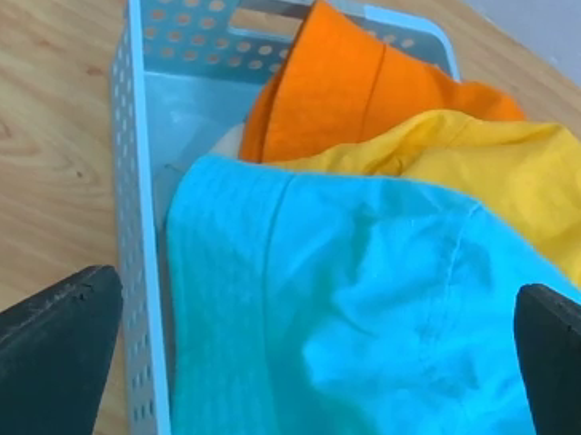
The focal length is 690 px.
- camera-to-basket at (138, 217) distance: 32 cm
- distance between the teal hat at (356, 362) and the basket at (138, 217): 12 cm
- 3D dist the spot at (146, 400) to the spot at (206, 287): 6 cm
